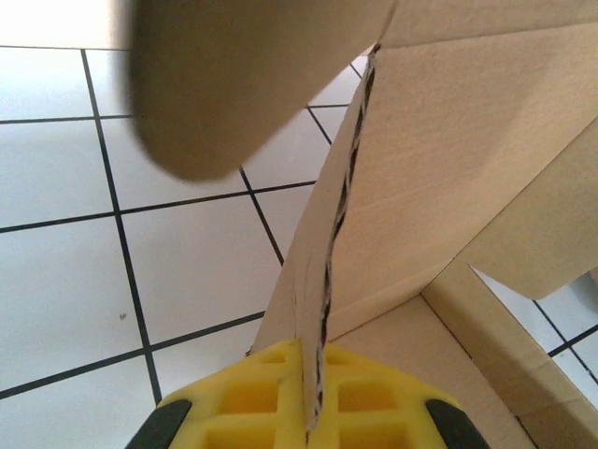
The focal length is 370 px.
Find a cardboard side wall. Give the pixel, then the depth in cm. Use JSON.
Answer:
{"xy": [448, 158], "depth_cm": 11.6}

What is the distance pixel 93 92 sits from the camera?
31.8cm

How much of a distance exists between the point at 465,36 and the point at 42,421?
0.758 ft

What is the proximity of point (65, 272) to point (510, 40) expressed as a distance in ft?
0.803

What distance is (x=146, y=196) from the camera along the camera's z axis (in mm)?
270

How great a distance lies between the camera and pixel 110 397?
19.1 centimetres

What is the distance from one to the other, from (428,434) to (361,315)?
0.589 feet

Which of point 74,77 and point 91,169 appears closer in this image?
point 91,169

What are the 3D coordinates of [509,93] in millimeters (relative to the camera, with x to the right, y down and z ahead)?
(60, -37, 103)

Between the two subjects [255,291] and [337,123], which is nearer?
[255,291]

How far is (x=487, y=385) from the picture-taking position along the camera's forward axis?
0.254m

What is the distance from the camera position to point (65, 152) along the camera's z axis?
27.4cm

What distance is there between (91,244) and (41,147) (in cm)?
9.5

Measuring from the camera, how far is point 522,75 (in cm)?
10.0

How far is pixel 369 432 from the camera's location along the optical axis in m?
0.058

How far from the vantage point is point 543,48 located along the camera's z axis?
9.6 cm

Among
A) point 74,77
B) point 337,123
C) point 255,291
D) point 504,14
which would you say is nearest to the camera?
point 504,14

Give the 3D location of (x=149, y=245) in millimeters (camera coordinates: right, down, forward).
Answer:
(-99, 13, 248)
